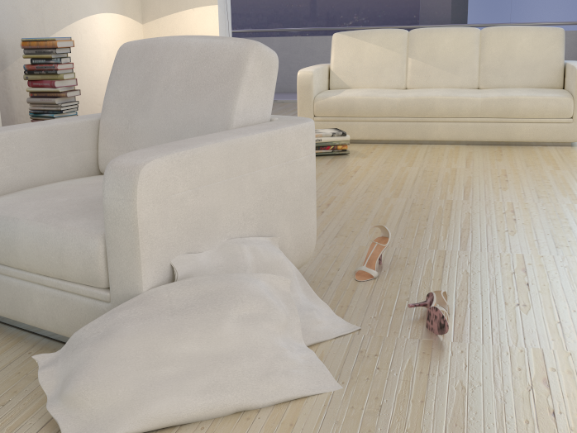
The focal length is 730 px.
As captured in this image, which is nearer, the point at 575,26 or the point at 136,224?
the point at 136,224

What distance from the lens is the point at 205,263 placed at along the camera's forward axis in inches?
79.0

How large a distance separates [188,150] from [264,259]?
42 cm

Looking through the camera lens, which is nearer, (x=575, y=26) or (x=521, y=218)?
(x=521, y=218)

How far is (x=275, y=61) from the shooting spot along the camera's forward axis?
96.4 inches

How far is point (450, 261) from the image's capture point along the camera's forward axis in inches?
110

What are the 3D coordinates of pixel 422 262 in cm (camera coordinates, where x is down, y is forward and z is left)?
(18, 280, -51)

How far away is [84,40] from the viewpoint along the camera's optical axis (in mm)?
5517

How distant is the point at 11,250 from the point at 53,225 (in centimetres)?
19

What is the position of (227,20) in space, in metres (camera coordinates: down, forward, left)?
(-1.75, 6.53, 0.54)

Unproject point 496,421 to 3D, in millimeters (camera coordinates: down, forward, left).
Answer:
(465, 1667, -472)

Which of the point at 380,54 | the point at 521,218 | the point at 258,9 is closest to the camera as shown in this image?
the point at 521,218

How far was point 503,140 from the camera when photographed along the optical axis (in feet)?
17.8

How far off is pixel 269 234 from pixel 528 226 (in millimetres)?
1481

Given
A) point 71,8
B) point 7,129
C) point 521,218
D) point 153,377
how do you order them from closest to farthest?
point 153,377
point 7,129
point 521,218
point 71,8

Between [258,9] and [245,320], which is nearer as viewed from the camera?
[245,320]

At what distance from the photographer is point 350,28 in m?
9.69

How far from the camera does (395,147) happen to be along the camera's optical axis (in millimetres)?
5473

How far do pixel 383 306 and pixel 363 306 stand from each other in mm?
66

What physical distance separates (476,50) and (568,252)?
11.1 feet

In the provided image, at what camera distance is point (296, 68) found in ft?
32.7

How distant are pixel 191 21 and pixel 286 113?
1796 millimetres

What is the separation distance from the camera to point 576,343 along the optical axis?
2.06 meters
